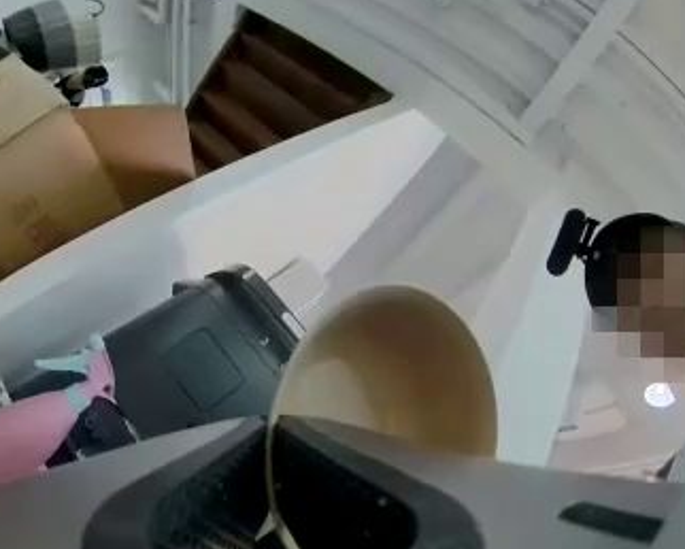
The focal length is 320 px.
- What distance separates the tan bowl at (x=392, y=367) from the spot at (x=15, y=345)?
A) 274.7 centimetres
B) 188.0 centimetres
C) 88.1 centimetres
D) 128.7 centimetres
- C
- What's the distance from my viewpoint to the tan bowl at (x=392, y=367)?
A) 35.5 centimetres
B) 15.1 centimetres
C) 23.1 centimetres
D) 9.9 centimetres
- B
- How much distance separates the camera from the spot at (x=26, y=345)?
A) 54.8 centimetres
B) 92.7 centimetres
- A
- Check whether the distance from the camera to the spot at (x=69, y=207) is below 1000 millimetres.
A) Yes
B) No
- A
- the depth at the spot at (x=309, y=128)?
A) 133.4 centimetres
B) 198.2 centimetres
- B
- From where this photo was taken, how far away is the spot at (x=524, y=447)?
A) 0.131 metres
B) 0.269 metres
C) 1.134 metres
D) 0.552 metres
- D
